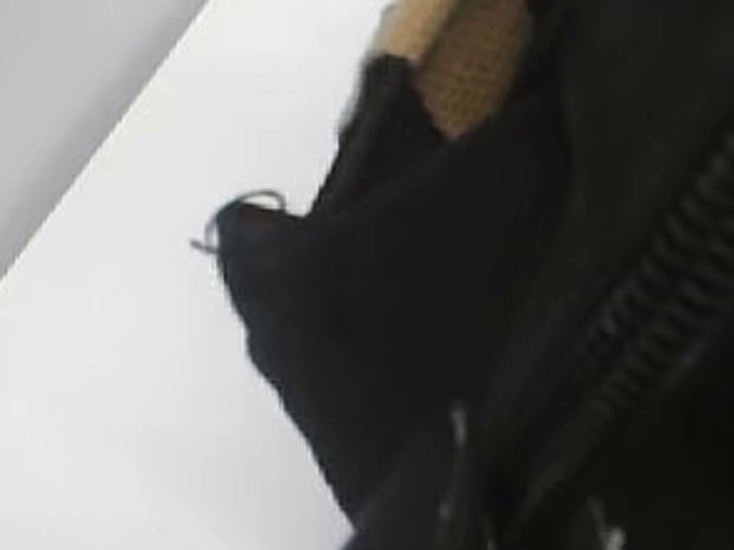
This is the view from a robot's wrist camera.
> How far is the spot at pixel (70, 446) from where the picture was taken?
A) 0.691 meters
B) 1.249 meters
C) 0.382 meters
C) 0.382 meters
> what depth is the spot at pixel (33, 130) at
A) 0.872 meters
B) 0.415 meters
B) 0.415 meters
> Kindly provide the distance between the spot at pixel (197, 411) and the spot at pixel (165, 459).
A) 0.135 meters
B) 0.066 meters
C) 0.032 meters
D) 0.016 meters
D) 0.016 meters
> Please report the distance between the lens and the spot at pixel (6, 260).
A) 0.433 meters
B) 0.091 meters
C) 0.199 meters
A) 0.433 meters
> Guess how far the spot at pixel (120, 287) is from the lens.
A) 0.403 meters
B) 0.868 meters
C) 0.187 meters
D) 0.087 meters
A) 0.403 meters
